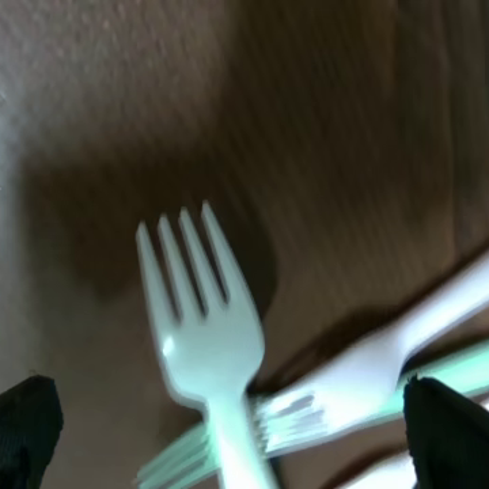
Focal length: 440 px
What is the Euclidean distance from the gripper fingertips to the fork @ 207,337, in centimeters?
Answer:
That's about 2 cm.
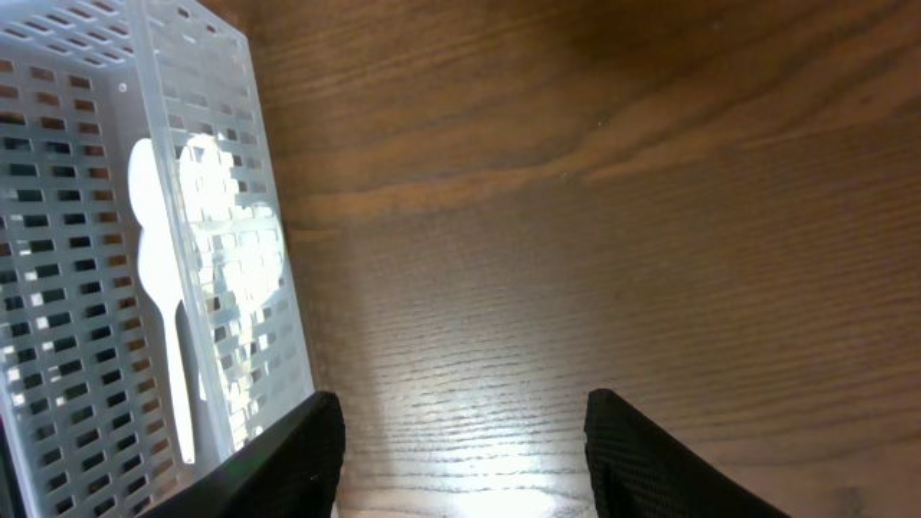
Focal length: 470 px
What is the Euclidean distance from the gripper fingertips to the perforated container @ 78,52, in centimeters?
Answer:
That's about 31 cm.
